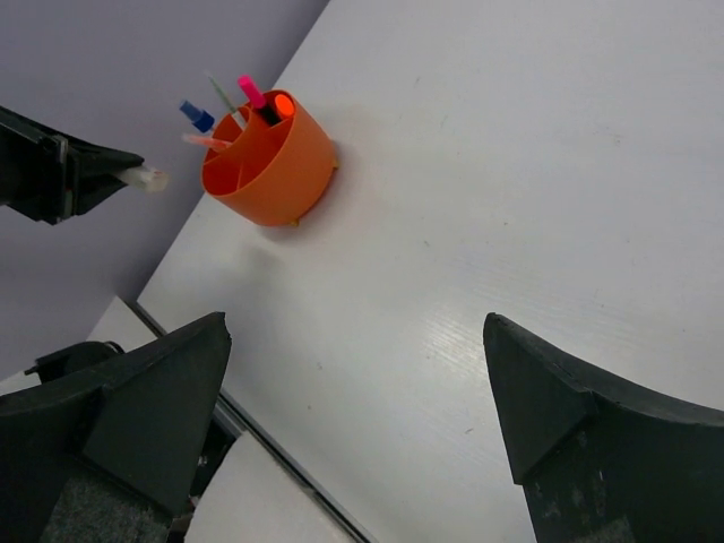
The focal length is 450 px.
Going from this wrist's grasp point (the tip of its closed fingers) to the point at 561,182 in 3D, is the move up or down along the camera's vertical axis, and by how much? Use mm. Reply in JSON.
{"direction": "up", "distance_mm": 93}

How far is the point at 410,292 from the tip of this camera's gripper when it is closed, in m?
0.27

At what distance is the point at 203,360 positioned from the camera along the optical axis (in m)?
0.13

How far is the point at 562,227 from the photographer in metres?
0.36

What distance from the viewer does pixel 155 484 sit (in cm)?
10.1

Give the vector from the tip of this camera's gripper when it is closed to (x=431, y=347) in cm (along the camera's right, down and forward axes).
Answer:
(5.7, 4.9, 23.3)

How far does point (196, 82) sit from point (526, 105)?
20.60 inches

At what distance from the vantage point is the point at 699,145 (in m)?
0.33

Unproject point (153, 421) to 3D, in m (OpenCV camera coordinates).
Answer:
(-0.049, 0.034, 0.099)

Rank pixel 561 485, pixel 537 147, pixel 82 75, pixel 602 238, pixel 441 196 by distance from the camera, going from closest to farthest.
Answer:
pixel 561 485 < pixel 602 238 < pixel 537 147 < pixel 441 196 < pixel 82 75

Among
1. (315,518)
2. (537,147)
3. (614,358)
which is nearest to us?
(614,358)

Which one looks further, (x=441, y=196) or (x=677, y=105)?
(x=441, y=196)

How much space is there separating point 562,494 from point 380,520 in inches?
11.77

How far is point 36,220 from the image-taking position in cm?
38.2

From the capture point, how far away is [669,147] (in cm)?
34.5

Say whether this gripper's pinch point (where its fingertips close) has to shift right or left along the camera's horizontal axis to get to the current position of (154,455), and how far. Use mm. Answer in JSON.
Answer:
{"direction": "left", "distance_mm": 44}

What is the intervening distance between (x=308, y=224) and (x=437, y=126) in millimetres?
188

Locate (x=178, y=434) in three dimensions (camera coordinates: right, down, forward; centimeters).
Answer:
(-4.9, 4.2, 11.2)

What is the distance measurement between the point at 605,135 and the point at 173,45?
0.61 meters

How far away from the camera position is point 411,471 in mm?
347

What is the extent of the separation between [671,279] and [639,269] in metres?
0.02

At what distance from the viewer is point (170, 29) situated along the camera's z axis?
25.68 inches

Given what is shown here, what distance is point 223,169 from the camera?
544mm

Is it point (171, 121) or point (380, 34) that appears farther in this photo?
point (171, 121)

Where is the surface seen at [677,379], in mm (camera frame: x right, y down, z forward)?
(195, 71, 281)

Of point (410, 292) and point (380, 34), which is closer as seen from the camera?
point (410, 292)

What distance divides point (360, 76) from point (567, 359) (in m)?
0.59
